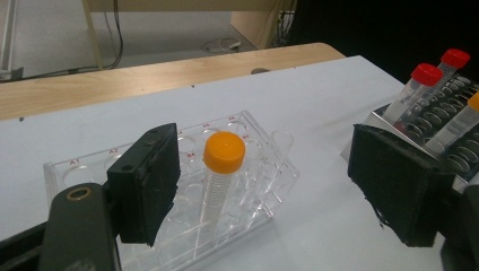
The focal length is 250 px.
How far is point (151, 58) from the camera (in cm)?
165.4
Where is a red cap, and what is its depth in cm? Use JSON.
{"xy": [426, 75], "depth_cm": 21.3}
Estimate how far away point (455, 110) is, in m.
0.292
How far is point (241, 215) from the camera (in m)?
0.201
